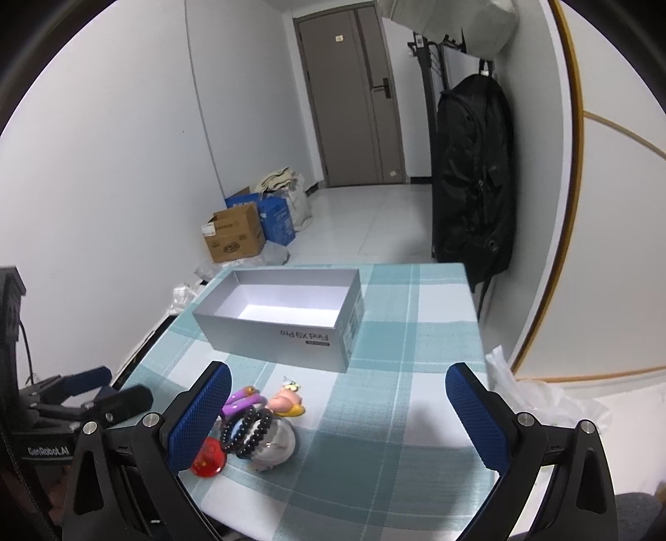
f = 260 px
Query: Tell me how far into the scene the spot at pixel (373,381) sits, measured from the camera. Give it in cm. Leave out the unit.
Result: 23.3
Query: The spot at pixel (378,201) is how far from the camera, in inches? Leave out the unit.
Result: 78.0
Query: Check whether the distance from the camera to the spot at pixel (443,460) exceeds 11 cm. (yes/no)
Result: yes
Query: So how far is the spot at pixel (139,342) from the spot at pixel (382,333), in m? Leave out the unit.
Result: 1.091
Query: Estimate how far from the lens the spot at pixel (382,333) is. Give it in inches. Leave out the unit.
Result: 11.2
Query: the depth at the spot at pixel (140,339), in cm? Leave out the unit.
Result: 85.6
